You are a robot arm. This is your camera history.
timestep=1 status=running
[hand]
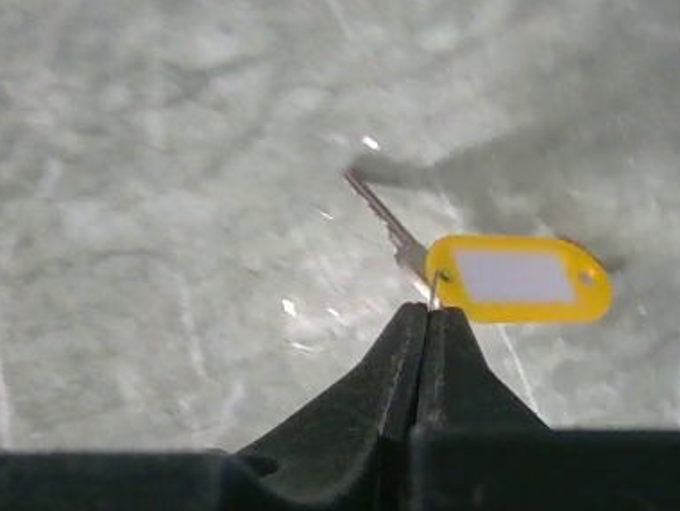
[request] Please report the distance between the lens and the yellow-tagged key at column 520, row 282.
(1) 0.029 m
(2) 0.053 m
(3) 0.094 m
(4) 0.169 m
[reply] (4)
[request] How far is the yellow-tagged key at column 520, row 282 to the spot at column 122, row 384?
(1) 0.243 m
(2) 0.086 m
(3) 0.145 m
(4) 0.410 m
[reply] (3)
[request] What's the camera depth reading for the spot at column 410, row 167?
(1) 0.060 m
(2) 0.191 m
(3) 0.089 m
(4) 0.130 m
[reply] (2)
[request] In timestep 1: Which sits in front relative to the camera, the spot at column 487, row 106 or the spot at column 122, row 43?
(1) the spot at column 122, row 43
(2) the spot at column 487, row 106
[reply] (2)
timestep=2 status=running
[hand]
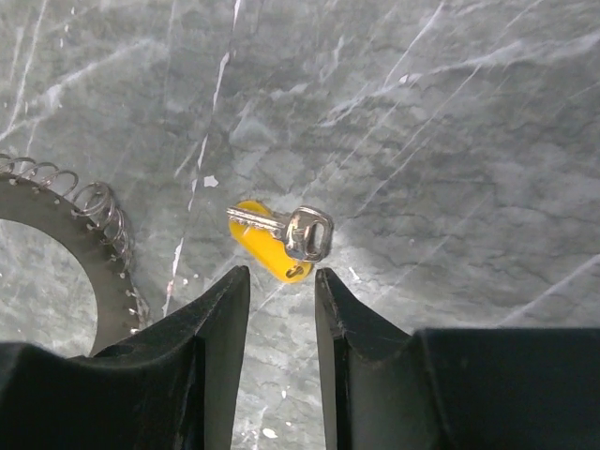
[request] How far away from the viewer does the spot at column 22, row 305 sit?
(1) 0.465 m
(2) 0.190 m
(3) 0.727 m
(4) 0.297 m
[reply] (4)
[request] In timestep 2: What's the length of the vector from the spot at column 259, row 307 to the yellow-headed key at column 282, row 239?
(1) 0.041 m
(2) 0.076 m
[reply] (1)
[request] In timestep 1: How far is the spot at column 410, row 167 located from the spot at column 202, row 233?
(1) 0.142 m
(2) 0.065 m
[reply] (2)
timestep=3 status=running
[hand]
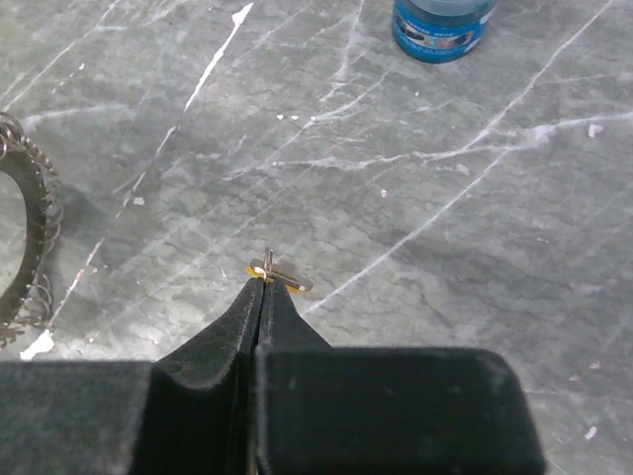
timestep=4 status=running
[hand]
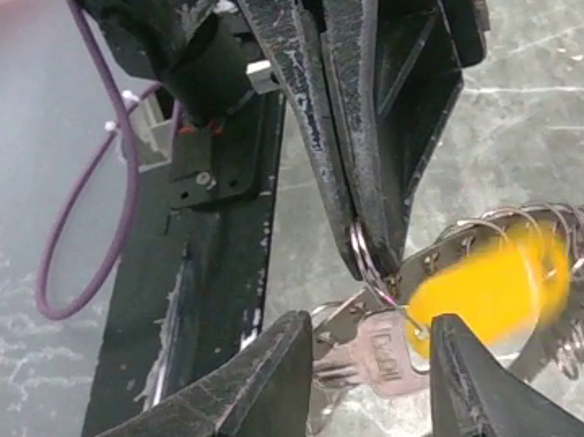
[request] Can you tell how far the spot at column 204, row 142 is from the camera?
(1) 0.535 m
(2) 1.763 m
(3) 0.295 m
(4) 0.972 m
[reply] (1)
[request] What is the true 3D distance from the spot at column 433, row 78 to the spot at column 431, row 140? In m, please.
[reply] 0.023 m
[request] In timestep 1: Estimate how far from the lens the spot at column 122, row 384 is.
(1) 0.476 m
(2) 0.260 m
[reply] (2)
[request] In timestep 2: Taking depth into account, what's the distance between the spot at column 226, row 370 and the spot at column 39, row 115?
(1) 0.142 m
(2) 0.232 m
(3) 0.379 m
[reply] (2)
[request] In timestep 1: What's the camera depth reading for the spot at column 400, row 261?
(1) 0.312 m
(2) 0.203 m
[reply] (2)
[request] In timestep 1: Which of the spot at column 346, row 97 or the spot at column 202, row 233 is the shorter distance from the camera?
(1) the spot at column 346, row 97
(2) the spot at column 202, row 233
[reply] (1)
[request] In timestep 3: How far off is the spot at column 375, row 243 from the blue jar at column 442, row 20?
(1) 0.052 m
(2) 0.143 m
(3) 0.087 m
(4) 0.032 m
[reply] (2)
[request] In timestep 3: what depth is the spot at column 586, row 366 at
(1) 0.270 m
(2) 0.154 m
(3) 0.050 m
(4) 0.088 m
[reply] (1)
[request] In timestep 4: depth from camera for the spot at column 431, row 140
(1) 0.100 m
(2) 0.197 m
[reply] (2)
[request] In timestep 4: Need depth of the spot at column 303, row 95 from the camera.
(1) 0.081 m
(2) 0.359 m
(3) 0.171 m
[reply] (3)
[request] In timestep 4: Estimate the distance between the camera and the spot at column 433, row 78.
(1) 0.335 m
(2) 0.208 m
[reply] (2)
